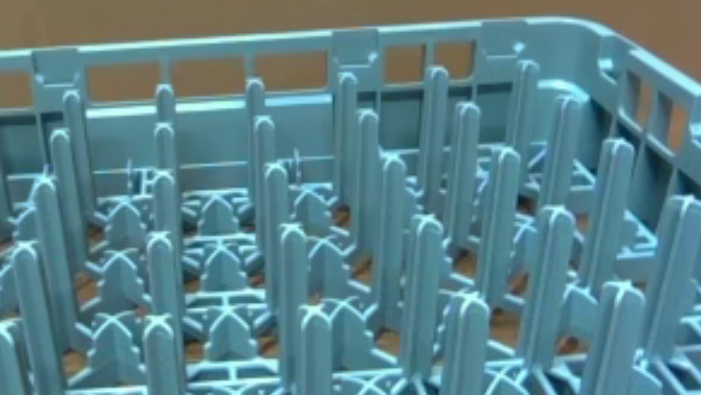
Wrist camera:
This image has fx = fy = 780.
Query: Point x=181, y=30 — depth in millimeters?
Result: about 572 millimetres
Query: Okay, point x=427, y=157 versus point x=191, y=304: which one's closer to the camera?
Result: point x=191, y=304
Query: Guess how far point x=687, y=213 is from the lens. (Unit: millimeters)
Result: about 386 millimetres
Query: How far is point x=87, y=27 from where the picture was taken in millimeters?
Result: about 559 millimetres
Query: Compared with point x=598, y=222, is point x=641, y=376 farther from the camera? (Y/N)
Result: N
